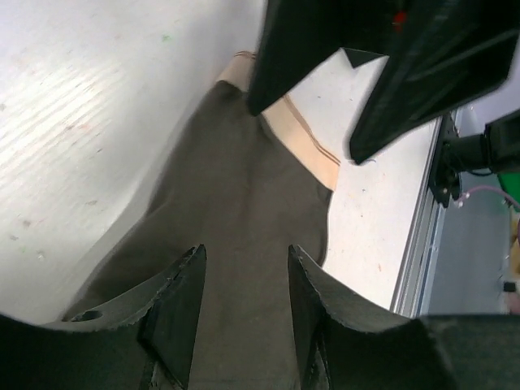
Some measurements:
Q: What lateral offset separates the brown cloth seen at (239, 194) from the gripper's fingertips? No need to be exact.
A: 1 cm left
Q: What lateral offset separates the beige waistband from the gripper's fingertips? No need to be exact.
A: 3 cm right
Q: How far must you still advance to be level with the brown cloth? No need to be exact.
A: 7 cm
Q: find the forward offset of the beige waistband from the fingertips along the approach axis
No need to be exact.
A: 15 cm
